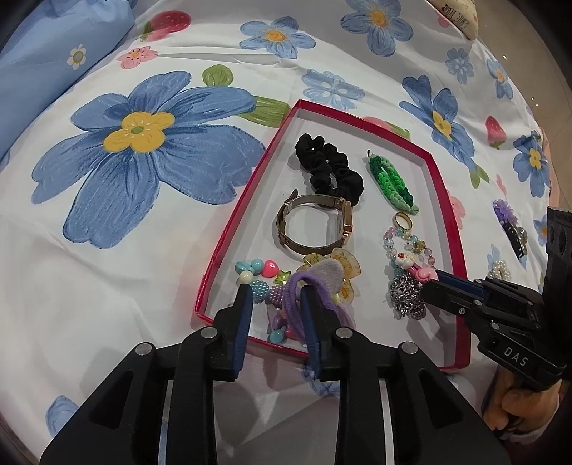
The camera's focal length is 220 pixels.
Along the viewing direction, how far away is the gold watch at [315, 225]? 18.1 centimeters
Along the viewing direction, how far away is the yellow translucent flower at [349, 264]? 13.8 centimeters
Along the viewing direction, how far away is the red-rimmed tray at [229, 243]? 14.6 centimeters
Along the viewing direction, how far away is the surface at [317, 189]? 19.3 centimeters
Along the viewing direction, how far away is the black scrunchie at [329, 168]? 19.7 centimeters
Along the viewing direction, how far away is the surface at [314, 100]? 30.0 centimeters
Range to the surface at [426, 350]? 13.4 centimeters
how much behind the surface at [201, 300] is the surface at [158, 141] 7.3 centimeters
